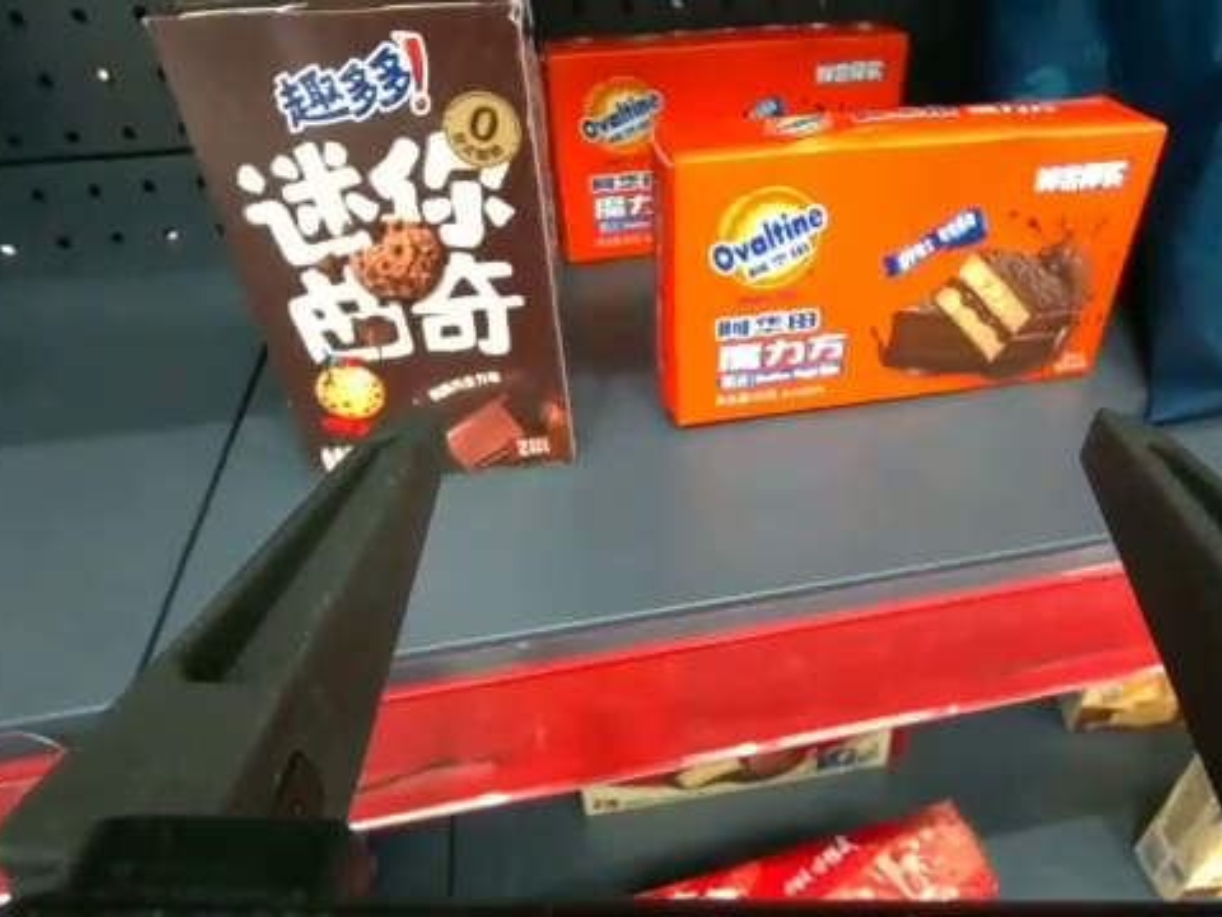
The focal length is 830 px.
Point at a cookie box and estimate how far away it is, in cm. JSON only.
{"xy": [398, 243], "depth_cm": 23.6}
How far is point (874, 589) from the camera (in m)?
0.249
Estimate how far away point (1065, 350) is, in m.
0.325
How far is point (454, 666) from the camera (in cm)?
23.1
